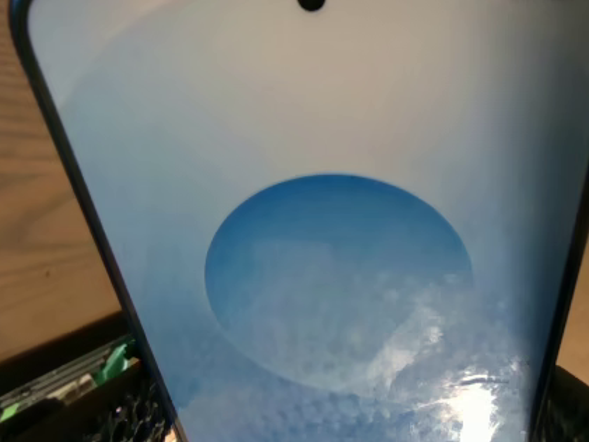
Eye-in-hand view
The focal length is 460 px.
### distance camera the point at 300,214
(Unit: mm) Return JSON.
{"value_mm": 69}

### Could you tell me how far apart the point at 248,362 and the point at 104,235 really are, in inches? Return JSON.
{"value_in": 1.3}

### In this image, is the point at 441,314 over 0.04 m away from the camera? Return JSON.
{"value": true}

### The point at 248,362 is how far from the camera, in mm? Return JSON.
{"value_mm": 83}

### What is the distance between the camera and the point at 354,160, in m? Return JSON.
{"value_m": 0.064}

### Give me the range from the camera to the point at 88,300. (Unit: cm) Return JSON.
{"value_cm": 35.0}

